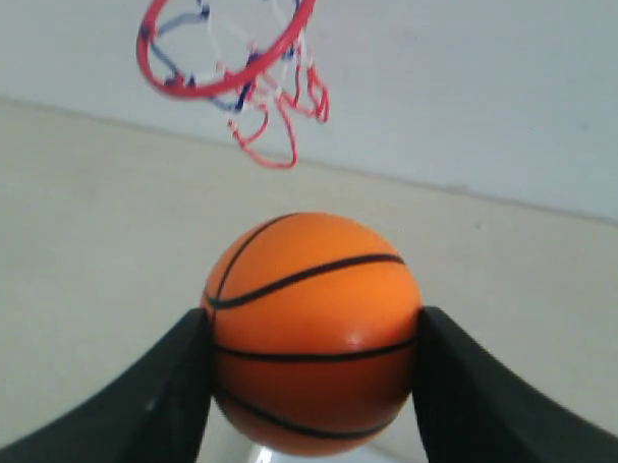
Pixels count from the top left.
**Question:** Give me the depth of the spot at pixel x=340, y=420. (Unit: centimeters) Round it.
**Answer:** 10

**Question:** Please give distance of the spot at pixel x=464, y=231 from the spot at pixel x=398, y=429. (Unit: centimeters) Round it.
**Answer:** 16

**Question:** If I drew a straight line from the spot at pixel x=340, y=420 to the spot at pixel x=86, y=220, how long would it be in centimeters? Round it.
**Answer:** 52

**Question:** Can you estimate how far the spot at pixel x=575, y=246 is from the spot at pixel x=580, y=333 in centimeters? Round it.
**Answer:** 6

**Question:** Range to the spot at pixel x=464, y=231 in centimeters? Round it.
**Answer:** 40

